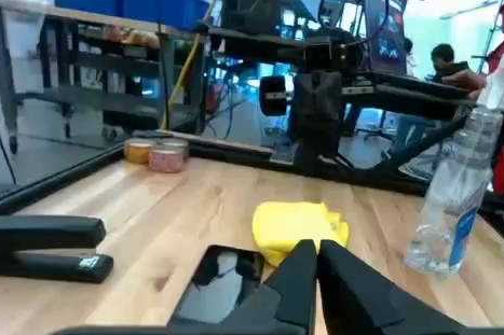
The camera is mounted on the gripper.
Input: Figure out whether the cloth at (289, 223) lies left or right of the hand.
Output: left
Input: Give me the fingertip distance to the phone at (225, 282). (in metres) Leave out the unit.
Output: 0.290
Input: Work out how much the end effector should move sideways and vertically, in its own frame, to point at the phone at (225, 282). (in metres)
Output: 0.080 left, 0.162 down
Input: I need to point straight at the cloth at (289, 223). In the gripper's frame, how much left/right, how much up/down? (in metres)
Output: 0.010 left, 0.134 down
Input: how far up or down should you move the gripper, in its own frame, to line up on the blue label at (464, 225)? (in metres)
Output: 0.125 down
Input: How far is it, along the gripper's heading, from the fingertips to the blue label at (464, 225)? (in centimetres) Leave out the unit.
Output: 29.5
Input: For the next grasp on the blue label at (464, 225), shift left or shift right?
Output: right
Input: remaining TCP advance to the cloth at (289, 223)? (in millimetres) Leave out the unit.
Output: 321
